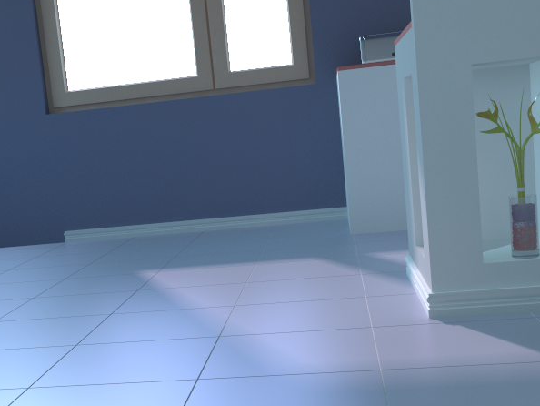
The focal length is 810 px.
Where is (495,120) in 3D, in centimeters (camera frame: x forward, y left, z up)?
(212, -57, 21)

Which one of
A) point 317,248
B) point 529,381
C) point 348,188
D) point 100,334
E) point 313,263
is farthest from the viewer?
point 348,188

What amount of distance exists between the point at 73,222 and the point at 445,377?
3148mm

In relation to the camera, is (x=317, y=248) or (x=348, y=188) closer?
(x=317, y=248)

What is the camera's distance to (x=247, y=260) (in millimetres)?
3234

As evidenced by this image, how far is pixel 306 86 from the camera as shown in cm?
424

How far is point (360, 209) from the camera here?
12.1 ft

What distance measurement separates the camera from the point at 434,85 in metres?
2.04

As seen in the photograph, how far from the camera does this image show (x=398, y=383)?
1.60 meters

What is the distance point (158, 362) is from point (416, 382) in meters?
0.62

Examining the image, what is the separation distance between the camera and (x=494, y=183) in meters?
2.41

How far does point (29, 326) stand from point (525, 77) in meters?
1.62

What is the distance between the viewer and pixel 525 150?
2394 millimetres

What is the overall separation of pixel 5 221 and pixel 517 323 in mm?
3227

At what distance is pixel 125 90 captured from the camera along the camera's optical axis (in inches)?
171

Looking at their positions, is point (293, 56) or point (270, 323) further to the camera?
point (293, 56)

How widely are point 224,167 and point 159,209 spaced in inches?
16.6

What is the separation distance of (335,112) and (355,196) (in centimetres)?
71

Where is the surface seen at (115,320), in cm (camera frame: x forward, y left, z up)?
(236, 46, -35)

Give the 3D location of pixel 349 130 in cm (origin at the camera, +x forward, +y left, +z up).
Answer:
(366, -35, 32)

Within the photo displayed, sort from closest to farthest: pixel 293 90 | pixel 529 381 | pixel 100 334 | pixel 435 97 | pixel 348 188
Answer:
1. pixel 529 381
2. pixel 435 97
3. pixel 100 334
4. pixel 348 188
5. pixel 293 90

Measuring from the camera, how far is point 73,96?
4.38 metres

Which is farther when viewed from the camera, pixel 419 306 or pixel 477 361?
pixel 419 306
